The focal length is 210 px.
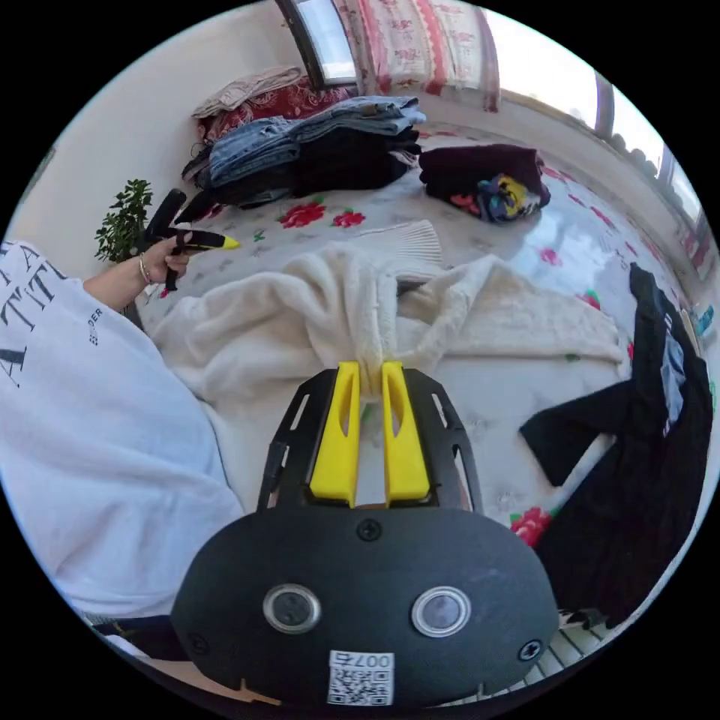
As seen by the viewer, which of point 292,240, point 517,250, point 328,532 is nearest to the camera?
point 328,532

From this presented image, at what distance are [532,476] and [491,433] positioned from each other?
0.09 metres

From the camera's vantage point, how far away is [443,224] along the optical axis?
37.1 centimetres

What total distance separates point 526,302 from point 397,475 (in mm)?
364

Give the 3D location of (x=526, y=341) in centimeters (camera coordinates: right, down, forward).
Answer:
(24.7, -3.7, 25.0)

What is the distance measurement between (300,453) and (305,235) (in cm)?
50.7

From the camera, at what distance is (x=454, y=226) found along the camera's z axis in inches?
14.38

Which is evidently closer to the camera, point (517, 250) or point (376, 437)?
point (376, 437)

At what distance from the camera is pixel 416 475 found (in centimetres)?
6.2

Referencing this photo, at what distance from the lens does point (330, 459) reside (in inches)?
2.69

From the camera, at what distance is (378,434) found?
0.25 meters

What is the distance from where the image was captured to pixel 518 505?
0.19m

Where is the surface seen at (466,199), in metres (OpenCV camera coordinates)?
(0.250, -0.384, 0.354)

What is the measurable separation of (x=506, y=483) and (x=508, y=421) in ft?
0.26

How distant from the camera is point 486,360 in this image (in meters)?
0.26

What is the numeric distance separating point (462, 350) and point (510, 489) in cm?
19.4

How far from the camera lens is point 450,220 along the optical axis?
37.5cm

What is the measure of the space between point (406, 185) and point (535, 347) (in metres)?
0.55

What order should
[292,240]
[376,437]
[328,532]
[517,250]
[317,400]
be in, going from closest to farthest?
[328,532], [317,400], [376,437], [517,250], [292,240]

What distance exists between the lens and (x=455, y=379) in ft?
0.85

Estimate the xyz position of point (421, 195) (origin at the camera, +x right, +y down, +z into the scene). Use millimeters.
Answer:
(170, -449, 431)

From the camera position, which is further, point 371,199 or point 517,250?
point 371,199

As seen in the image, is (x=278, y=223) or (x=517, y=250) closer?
(x=517, y=250)
